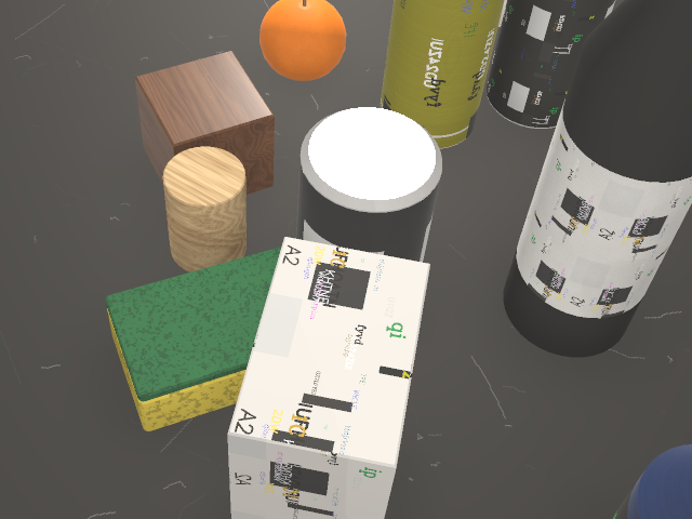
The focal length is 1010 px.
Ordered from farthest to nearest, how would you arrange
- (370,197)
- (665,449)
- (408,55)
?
(408,55), (665,449), (370,197)

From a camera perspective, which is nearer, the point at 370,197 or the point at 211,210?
the point at 370,197

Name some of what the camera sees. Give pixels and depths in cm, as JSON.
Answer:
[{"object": "sponge", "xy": [190, 336], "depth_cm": 52.9}, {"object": "cylinder", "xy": [205, 208], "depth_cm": 55.3}, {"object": "cube", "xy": [208, 116], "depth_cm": 59.4}, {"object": "can", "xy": [369, 183], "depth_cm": 50.8}]

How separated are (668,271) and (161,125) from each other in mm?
322

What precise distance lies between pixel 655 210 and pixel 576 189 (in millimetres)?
38

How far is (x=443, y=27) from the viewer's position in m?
0.592

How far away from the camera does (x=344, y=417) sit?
1.222 feet

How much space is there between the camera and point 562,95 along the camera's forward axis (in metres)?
0.671

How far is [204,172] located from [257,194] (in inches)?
3.19

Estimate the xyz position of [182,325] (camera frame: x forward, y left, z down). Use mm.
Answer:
(533, 86, 35)

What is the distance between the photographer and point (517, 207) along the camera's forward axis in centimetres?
65.3

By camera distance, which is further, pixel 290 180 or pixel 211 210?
pixel 290 180

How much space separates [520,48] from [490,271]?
0.149m

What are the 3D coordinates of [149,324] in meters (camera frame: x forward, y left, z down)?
(0.532, 0.103, 0.034)

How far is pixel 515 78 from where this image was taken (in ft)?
2.194

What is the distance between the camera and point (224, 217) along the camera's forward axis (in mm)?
565

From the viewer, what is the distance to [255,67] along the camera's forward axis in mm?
717

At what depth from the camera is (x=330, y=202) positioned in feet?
1.662
